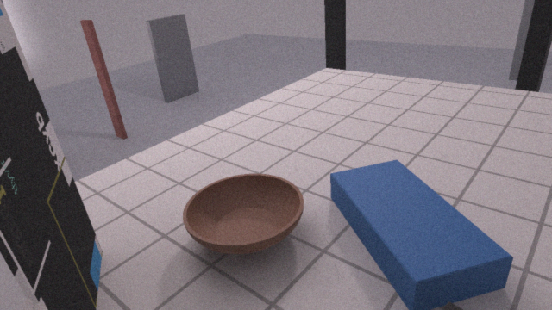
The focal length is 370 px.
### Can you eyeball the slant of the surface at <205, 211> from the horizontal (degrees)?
about 44°

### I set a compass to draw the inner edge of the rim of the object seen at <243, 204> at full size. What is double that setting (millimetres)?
about 82 millimetres

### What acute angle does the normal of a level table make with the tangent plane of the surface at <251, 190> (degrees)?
about 43°

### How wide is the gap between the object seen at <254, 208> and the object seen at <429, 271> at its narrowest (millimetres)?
about 30 millimetres

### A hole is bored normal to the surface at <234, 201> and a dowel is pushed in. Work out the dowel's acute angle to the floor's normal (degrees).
about 35°

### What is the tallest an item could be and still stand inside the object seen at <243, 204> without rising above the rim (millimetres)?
about 20 millimetres

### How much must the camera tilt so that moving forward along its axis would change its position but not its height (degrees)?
about 27°

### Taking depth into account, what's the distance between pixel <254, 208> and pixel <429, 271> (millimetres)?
about 141 millimetres

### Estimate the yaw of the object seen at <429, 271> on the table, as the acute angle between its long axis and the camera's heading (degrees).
about 11°

